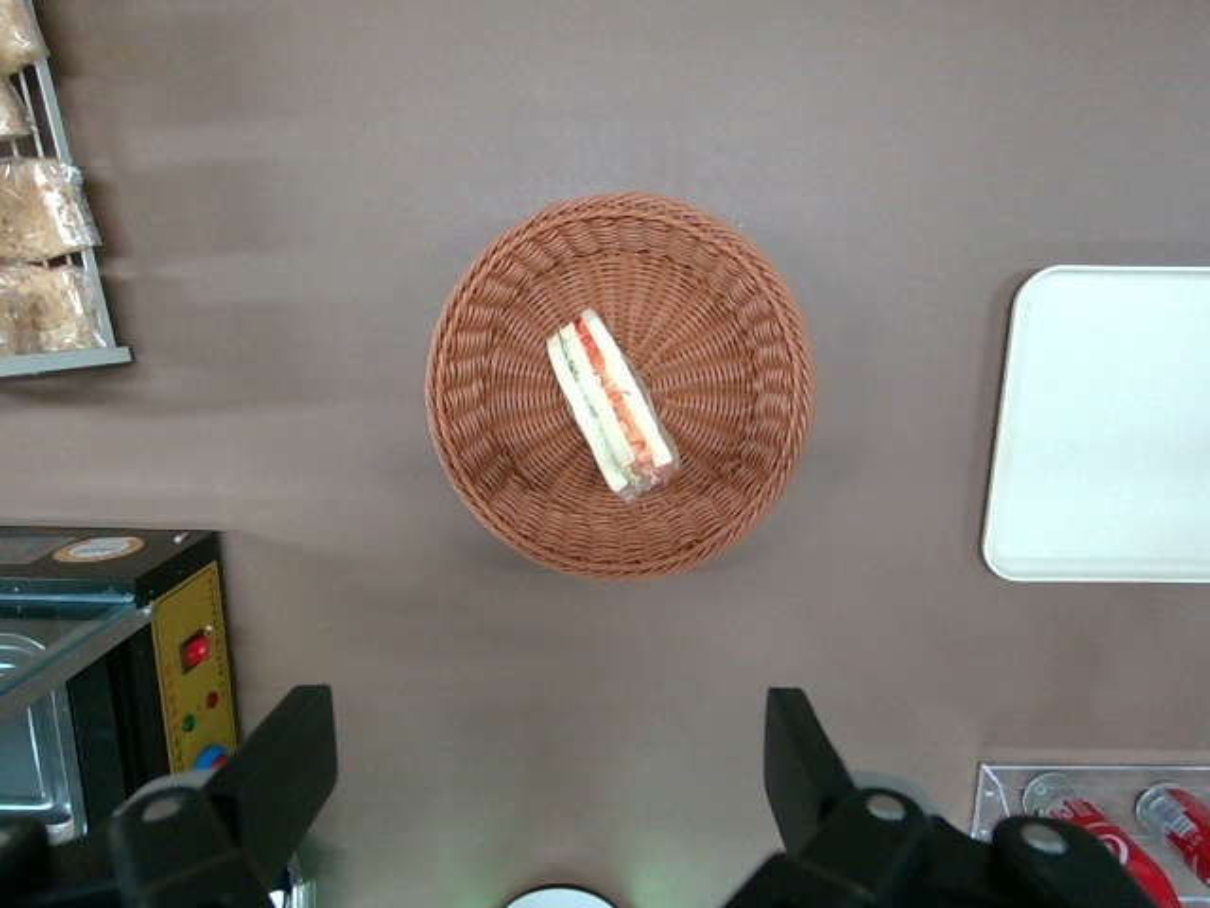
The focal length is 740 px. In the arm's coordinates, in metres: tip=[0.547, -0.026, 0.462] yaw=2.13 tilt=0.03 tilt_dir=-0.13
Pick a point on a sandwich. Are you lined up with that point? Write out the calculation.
Sandwich: pixel (609, 401)
Where the gripper would land: (600, 442)
Error right in the picture: about 0.006 m
Error up in the picture: about 0.026 m
Picture right, in the arm's axes = (cos(yaw), sin(yaw)) = (cos(2.13), sin(2.13)) = (-0.531, 0.848)
Picture up, in the arm's axes = (-sin(yaw), cos(yaw)) = (-0.848, -0.531)
Move = error right * picture right + error up * picture up = 0.006 * (-0.531, 0.848) + 0.026 * (-0.848, -0.531) = (-0.025, -0.009) m
Goal = tip + move = (0.547, -0.026) + (-0.025, -0.009) = (0.522, -0.035) m
Length of the move = sqrt((-0.025)^2 + (-0.009)^2) = 0.027 m
Lined up (within 0.02 m)? 0.027 >= 0.02, so no
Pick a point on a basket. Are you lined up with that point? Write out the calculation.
Basket: pixel (501, 475)
Where the gripper would land: (600, 442)
Error right in the picture: about -0.084 m
Error up in the picture: about -0.042 m
Picture right, in the arm's axes = (cos(yaw), sin(yaw)) = (cos(2.13), sin(2.13)) = (-0.531, 0.848)
Picture up, in the arm's axes = (-sin(yaw), cos(yaw)) = (-0.848, -0.531)
Move = error right * picture right + error up * picture up = -0.084 * (-0.531, 0.848) + (-0.042) * (-0.848, -0.531) = (0.080, -0.049) m
Goal = tip + move = (0.547, -0.026) + (0.080, -0.049) = (0.627, -0.075) m
Length of the move = sqrt(0.080^2 + (-0.049)^2) = 0.094 m
Lined up (within 0.02 m)? 0.094 >= 0.02, so no
